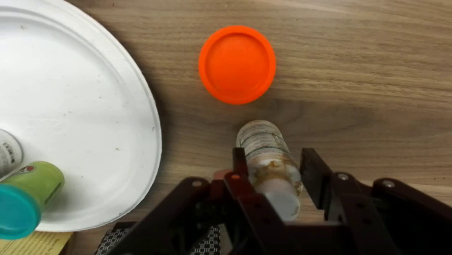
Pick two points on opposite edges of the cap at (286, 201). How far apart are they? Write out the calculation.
Real size: about 2.7 cm
Opposite edges: (267, 180), (297, 214)
Size in the image = sqrt((297 - 267)^2 + (214 - 180)^2) = 45 px
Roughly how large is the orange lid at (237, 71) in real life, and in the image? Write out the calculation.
Real size: about 4.9 cm
Opposite edges: (237, 26), (237, 103)
Size in the image = 103 - 26 = 77 px
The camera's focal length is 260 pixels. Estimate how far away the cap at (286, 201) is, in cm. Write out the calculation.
Depth = focal length * real size / size in the image = 260 * 2.7 / 45 = 15.6 cm
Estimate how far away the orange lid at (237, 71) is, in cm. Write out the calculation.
Depth = focal length * real size / size in the image = 260 * 4.9 / 77 = 16.5 cm
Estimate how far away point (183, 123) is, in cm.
24.1
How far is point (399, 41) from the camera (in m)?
0.220
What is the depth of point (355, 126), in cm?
24.7
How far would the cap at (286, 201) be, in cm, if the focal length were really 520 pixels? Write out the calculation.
Depth = focal length * real size / size in the image = 520 * 2.7 / 45 = 31.2 cm
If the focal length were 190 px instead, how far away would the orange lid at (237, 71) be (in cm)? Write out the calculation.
Depth = focal length * real size / size in the image = 190 * 4.9 / 77 = 12.1 cm
